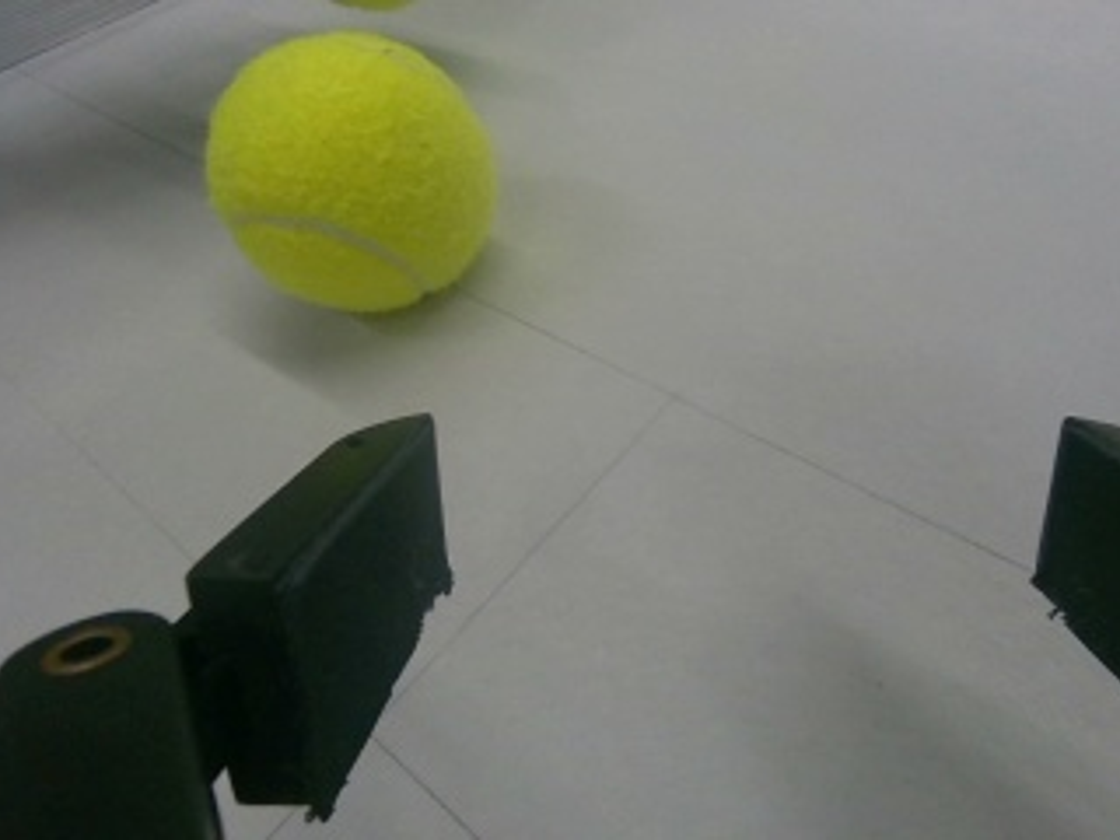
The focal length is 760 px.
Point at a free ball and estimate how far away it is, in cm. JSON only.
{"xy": [351, 169], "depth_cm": 16.3}
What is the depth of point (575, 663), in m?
0.141
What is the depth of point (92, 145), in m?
0.292
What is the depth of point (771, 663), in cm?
13.7
